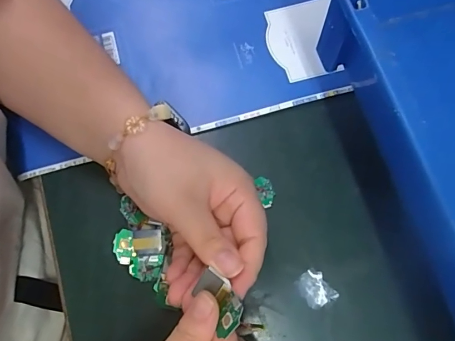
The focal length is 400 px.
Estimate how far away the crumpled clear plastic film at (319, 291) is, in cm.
29.7
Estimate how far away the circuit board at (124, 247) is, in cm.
30.1
